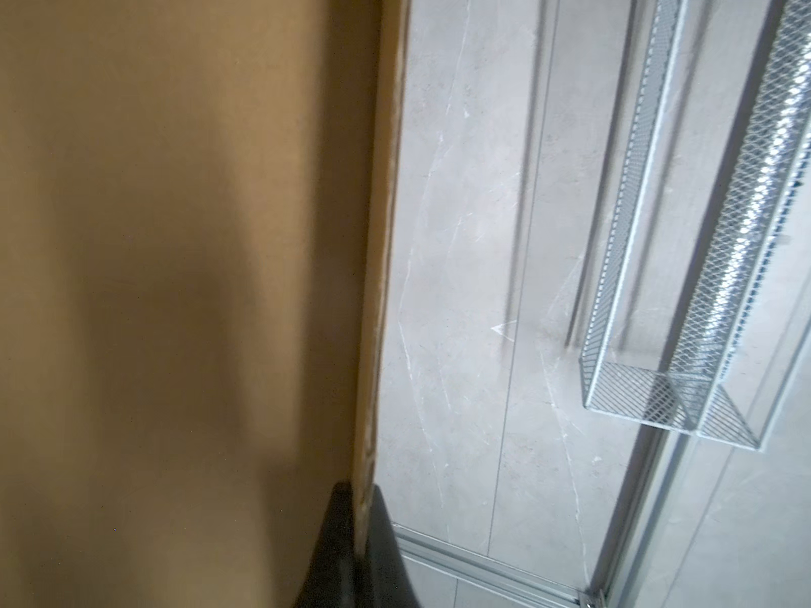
Q: Vertically, in the tool's frame, how far is it from the tool tip's line to the cardboard seen at column 135, row 148 (centimeters)? No need to be exact. Return JSON. Use signs: + is down.
A: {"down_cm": -8}
